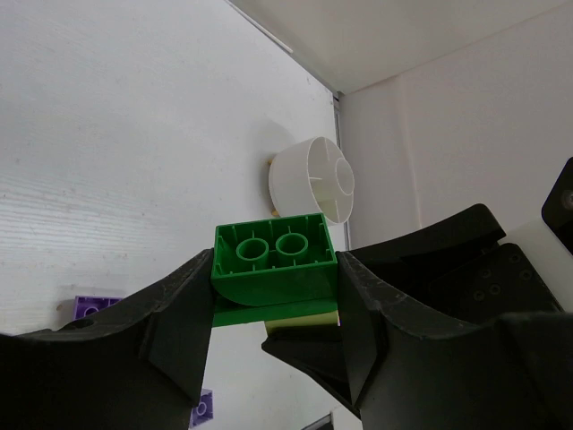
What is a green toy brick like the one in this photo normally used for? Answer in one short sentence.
It is normally used for building things by joining it to other toy bricks.

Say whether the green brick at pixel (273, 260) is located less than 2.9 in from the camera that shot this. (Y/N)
N

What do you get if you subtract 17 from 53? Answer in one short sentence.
Subtracting 17 from 53 gives 36.

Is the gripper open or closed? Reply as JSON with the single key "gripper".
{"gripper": "closed"}

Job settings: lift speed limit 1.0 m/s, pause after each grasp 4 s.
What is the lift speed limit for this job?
1.0 m/s

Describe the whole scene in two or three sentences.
A black gripper holds a green toy brick between its two fingers above a pale surface. Purple toy bricks are partly visible near the fingers, and a white round container lies farther back. Something yellowish is partly hidden behind the green brick.

